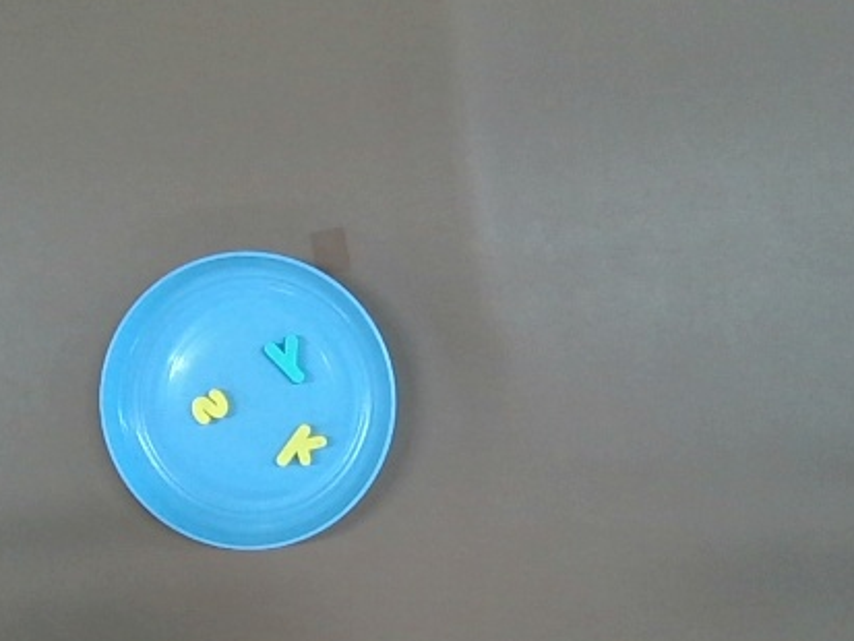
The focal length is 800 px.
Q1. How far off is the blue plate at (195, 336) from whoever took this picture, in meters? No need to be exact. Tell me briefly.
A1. In camera coordinates, the blue plate at (195, 336) has a depth of 0.55 m.

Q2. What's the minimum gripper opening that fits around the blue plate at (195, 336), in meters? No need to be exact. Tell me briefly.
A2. The true width of the blue plate at (195, 336) is 0.20 m.

